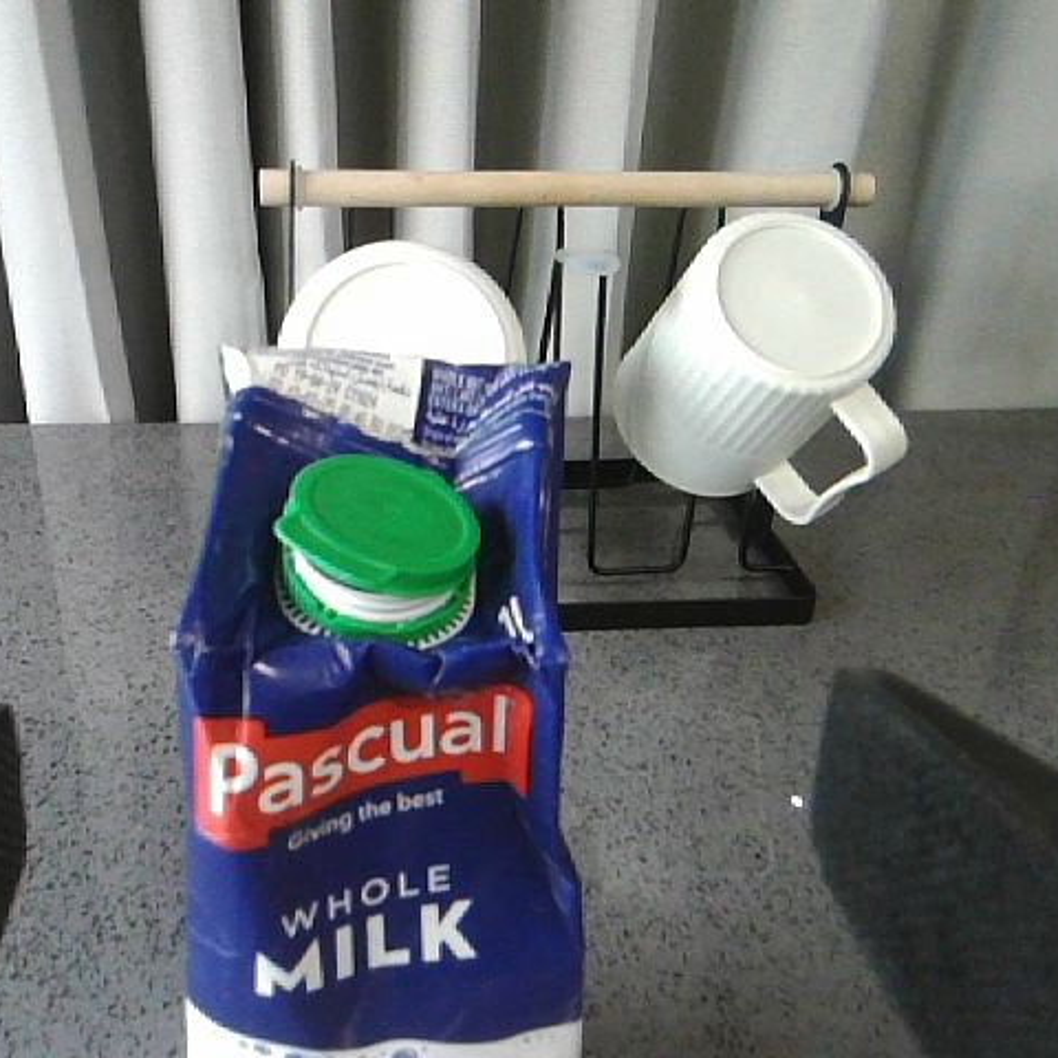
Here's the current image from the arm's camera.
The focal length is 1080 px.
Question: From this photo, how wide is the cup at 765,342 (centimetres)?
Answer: The real width of the cup at 765,342 is roughly 10.1 cm.

